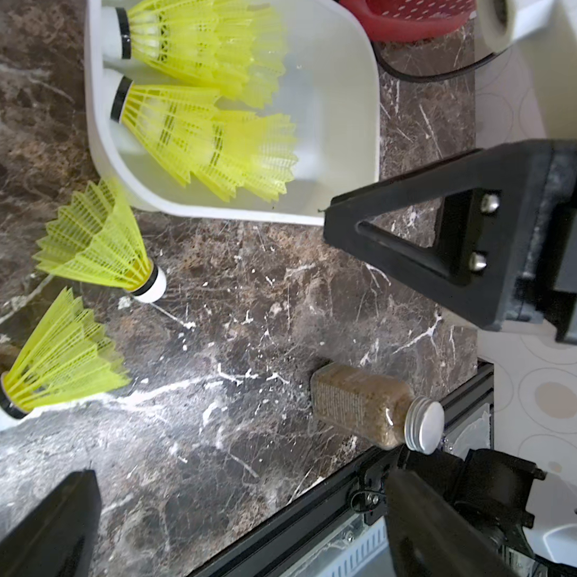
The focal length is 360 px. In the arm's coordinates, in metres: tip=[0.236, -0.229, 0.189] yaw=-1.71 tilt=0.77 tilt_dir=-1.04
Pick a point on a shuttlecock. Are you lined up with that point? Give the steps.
Shuttlecock: pixel (66, 367)
Going straight down, the gripper lands at: (101, 379)
Offset right in the picture ≈ -0.016 m
Offset up in the picture ≈ 0.008 m
Picture right, in the arm's axes = (cos(yaw), sin(yaw)) = (cos(-1.71), sin(-1.71)) = (-0.139, -0.990)
Picture up, in the arm's axes = (-sin(yaw), cos(yaw)) = (0.990, -0.139)
Move = offset right * picture right + offset up * picture up = -0.016 * (-0.139, -0.990) + 0.008 * (0.990, -0.139) = (0.010, 0.015) m
New position = tip + move = (0.236, -0.229) + (0.010, 0.015) = (0.246, -0.214) m
Distance to move = sqrt(0.010^2 + 0.015^2) = 0.018 m
Lined up (within 0.02 m)? 0.018 < 0.02, so yes
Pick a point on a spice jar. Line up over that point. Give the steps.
Spice jar: pixel (370, 404)
Going straight down, the gripper lands at: (101, 379)
Offset right in the picture ≈ 0.225 m
Offset up in the picture ≈ -0.055 m
Picture right, in the arm's axes = (cos(yaw), sin(yaw)) = (cos(-1.71), sin(-1.71)) = (-0.139, -0.990)
Picture up, in the arm's axes = (-sin(yaw), cos(yaw)) = (0.990, -0.139)
Move = offset right * picture right + offset up * picture up = 0.225 * (-0.139, -0.990) + (-0.055) * (0.990, -0.139) = (-0.086, -0.215) m
New position = tip + move = (0.236, -0.229) + (-0.086, -0.215) = (0.150, -0.444) m
Distance to move = sqrt((-0.086)^2 + (-0.215)^2) = 0.232 m
Lined up to begin with (within 0.02 m)? 0.232 >= 0.02, so no
